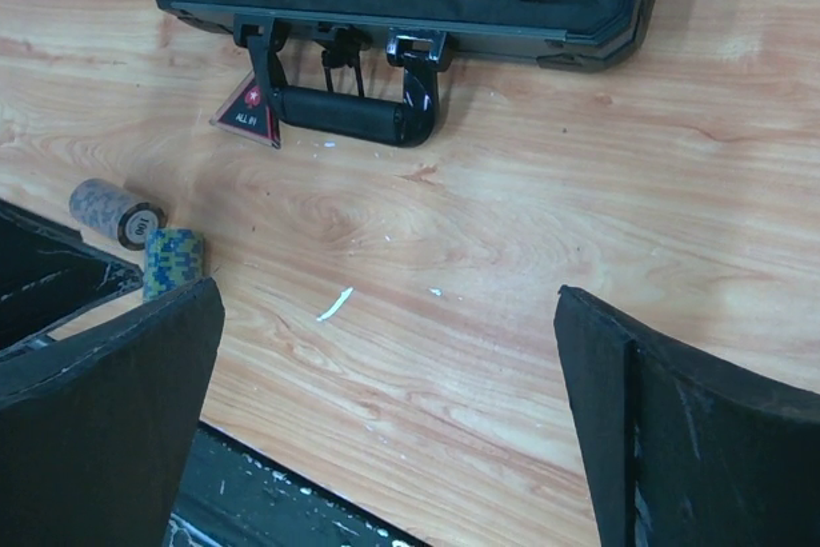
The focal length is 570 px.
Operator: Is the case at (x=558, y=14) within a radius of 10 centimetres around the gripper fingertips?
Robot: No
